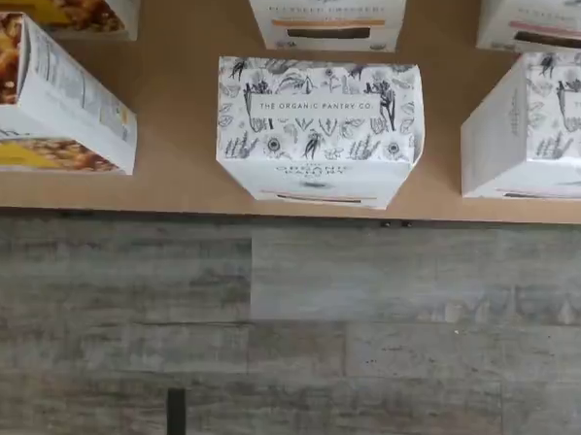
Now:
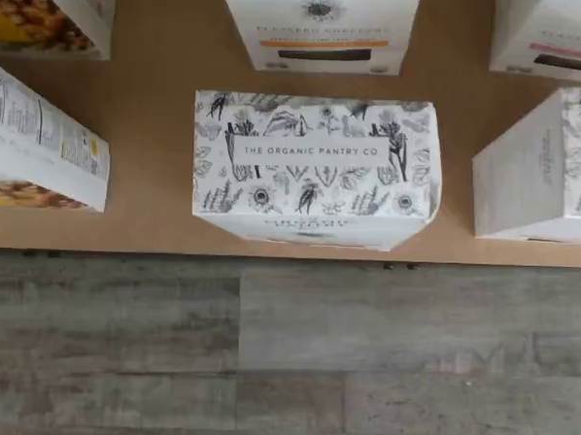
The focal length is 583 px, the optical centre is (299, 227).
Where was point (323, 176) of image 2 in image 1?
[325, 126]
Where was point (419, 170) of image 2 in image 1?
[405, 121]
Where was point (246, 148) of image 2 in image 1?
[261, 104]
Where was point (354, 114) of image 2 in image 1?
[351, 74]
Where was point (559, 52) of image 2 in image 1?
[534, 30]
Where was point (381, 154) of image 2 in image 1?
[373, 108]
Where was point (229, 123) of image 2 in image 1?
[247, 84]
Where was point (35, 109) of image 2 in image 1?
[79, 78]
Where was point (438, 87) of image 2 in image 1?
[430, 62]
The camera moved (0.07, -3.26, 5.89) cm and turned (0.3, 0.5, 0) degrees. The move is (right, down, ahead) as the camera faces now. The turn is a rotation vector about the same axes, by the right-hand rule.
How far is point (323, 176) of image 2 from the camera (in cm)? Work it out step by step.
Same point in image 1: (325, 126)
Lens distortion: small
With the camera's turn undone = (325, 126) rotated by (-0.3, -0.5, 0) degrees = (320, 129)
Disparity in y = 129 − 176 = -47 px
Pixels from centre = 129 − 227 = -98 px
Depth = (focal length × move down − pixels from centre × move ahead) ÷ disparity = (583 × (-3.26) − (-98) × 5.89) ÷ (-47) = (-1900.58 − (-577.22)) ÷ (-47) = -1323.36 ÷ (-47) = 28.2 cm
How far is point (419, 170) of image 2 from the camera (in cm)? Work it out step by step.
Same point in image 1: (405, 121)
Lens distortion: small
With the camera's turn undone = (405, 121) rotated by (-0.3, -0.5, 0) degrees = (400, 124)
Disparity in y = 124 − 170 = -46 px
Pixels from centre = 124 − 227 = -103 px
Depth = (focal length × move down − pixels from centre × move ahead) ÷ disparity = (583 × (-3.26) − (-103) × 5.89) ÷ (-46) = (-1900.58 − (-606.67)) ÷ (-46) = -1293.91 ÷ (-46) = 28.1 cm
